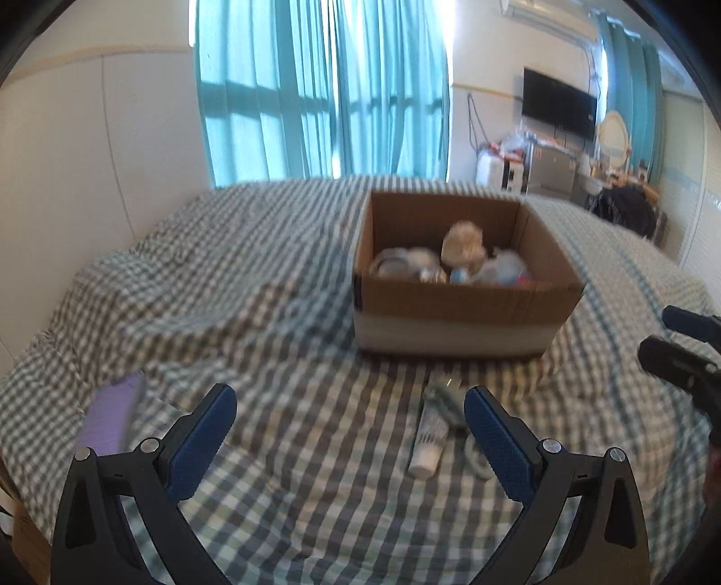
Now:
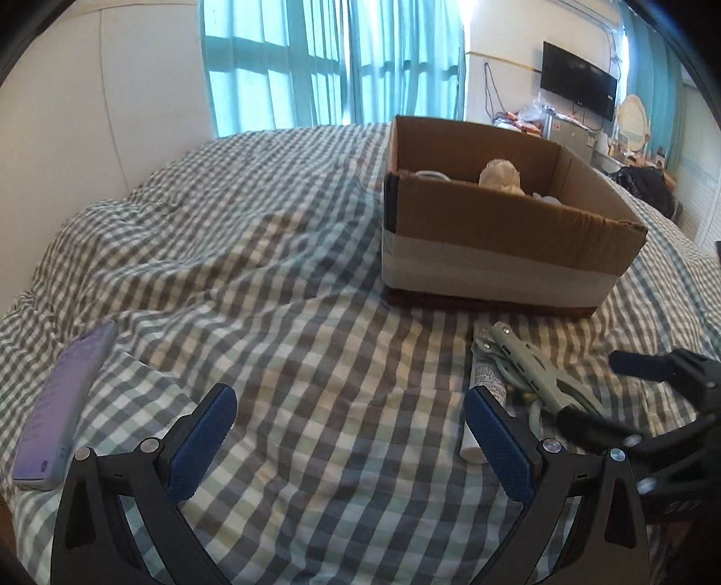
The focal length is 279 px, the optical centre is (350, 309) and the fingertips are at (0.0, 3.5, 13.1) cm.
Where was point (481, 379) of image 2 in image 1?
[428, 418]
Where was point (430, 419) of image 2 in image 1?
[388, 446]
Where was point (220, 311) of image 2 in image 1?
[232, 366]
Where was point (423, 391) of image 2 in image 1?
[384, 427]
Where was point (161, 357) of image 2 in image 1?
[188, 402]
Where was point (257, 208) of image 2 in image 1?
[256, 272]
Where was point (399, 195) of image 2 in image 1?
[363, 289]
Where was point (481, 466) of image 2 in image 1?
[426, 480]
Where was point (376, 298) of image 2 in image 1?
[352, 356]
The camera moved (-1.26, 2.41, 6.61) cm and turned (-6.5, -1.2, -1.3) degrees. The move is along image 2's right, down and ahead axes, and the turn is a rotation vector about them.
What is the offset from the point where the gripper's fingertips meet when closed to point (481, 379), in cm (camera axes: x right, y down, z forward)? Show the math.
Match in image 1: (428, 418)
Lens distortion: too large to triangulate
Depth ≈ 15.1 cm
Right of the camera ≈ 7.9 cm
Down from the camera ≈ 4.2 cm
From the fingertips = (right, down, depth) − fingertips = (7.9, 4.2, 15.1) − (0.0, 3.5, 13.1) = (7.9, 0.7, 2.0) cm
If I closed now, would that point be between the fingertips? no
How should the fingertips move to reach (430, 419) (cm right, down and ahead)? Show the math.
Match in image 1: (388, 446)
Lens distortion: small
Corrected for the turn = (388, 446) rotated by (6.5, 1.2, 1.3) degrees = (389, 410)
Disparity in x = 389 − 430 = -41 px
Pixels from centre = 389 − 350 = 39 px
Depth = (focal length × move right − pixels from centre × move ahead) ÷ disparity = (279 × (-1.26) − 39 × 6.61) ÷ (-41) = (-351.54 − 257.79) ÷ (-41) = -609.33 ÷ (-41) = 14.9 cm
Right of the camera ≈ 4.7 cm
Down from the camera ≈ 6.5 cm
From the fingertips = (right, down, depth) − fingertips = (4.7, 6.5, 14.9) − (0.0, 3.5, 13.1) = (4.7, 3.0, 1.8) cm
If I closed now, would that point be between the fingertips? no
